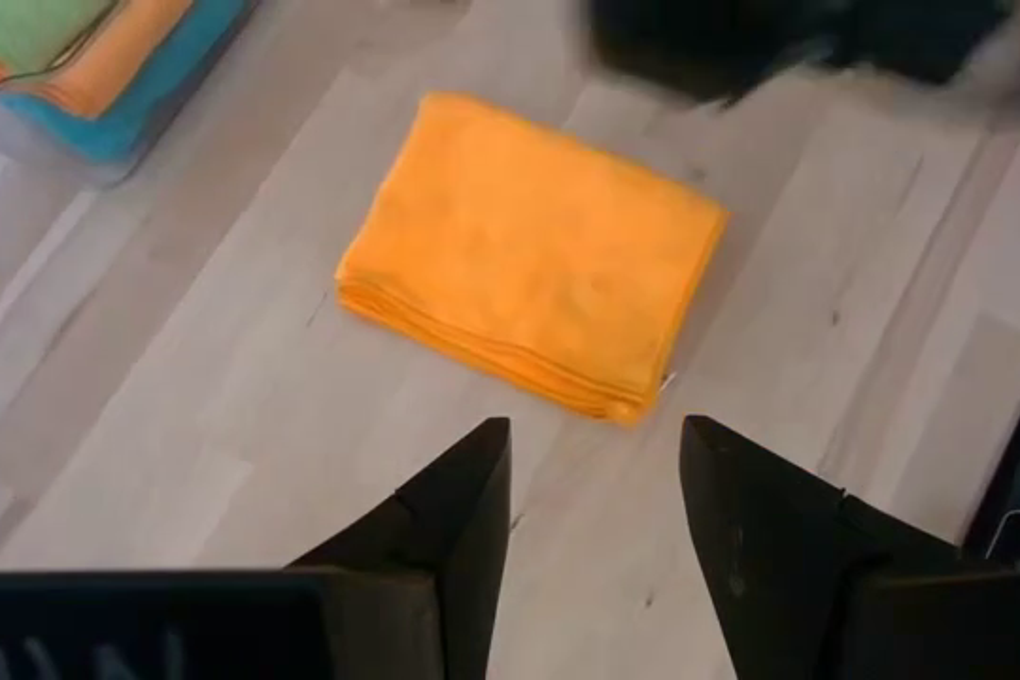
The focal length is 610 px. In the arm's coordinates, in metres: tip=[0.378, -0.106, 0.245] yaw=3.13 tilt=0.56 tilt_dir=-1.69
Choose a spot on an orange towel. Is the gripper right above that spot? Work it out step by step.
Orange towel: at (84, 87)
Going straight down, the gripper lands at: (527, 470)
Gap right in the image ≈ -0.235 m
Gap up in the image ≈ 0.195 m
Image right, in the arm's axes = (cos(yaw), sin(yaw)) = (cos(3.13), sin(3.13)) = (-1.000, 0.012)
Image up, in the arm's axes = (-sin(yaw), cos(yaw)) = (-0.012, -1.000)
Move = gap right × image right + gap up × image up = -0.235 × (-1.000, 0.012) + 0.195 × (-0.012, -1.000) = (0.233, -0.198) m
Goal = tip + move = (0.378, -0.106) + (0.233, -0.198) = (0.611, -0.304) m
Length of the move = √(0.233² + (-0.198)²) = 0.306 m
Lined up (within 0.02 m)? 0.306 ≥ 0.02, so no
